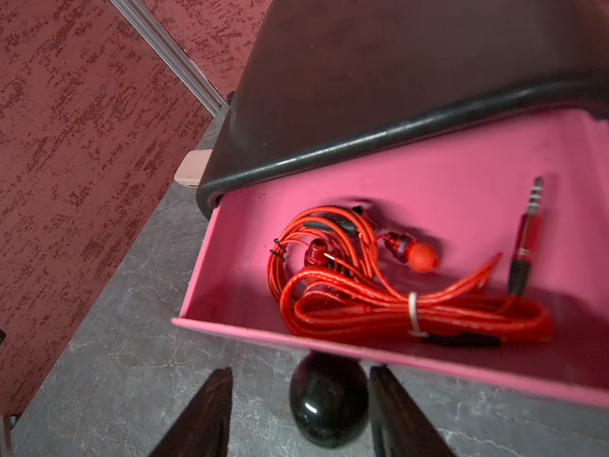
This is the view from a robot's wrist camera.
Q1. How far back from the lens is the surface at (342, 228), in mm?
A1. About 126 mm.

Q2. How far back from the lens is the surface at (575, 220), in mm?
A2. About 94 mm.

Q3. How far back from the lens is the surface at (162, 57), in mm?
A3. About 609 mm.

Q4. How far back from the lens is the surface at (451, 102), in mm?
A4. About 97 mm.

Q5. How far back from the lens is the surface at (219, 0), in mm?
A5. About 464 mm.

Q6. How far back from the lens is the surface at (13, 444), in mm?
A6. About 446 mm.

